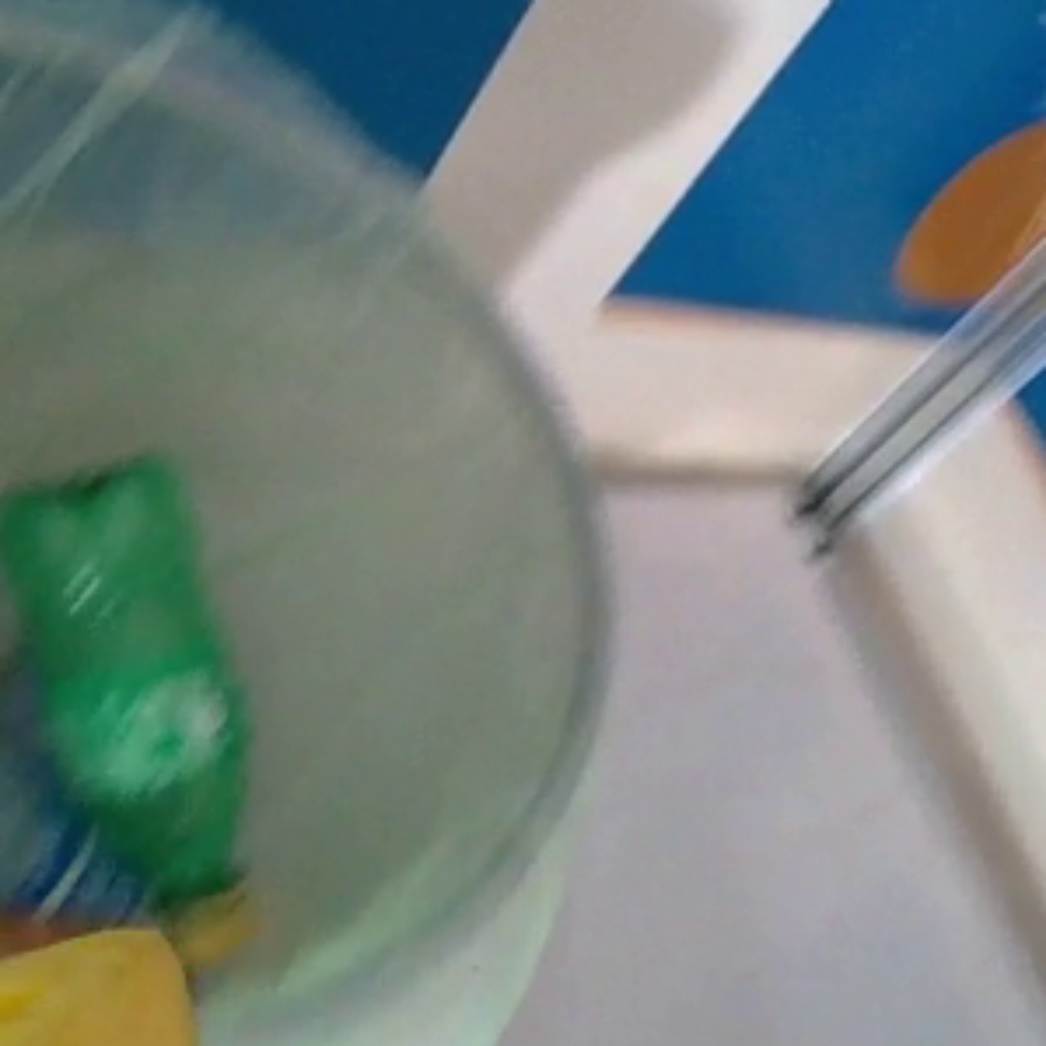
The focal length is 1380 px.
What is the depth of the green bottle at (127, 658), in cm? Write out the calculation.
Actual size ≈ 14.1 cm
Opposite edges: (77, 477), (195, 898)
Size in the image = √((195 - 77)² + (898 - 477)²) = 437 px
Distance from the camera = focal length × actual size / size in the image = 1380 × 14.1 / 437 = 44.5 cm
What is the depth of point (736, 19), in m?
0.550
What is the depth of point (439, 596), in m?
0.381
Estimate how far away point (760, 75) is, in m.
0.582
